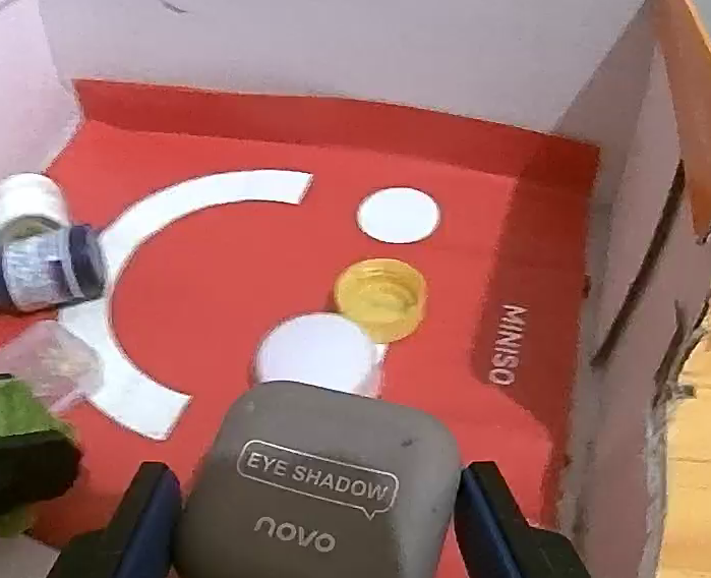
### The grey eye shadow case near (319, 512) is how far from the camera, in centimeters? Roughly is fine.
approximately 10 cm

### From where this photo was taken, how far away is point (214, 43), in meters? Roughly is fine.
approximately 0.25 m

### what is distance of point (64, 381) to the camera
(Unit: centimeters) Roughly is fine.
approximately 19 cm

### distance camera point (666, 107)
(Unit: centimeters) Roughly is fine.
approximately 17 cm

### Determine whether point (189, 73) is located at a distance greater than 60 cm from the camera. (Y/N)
N

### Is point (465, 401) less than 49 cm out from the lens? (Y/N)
Y

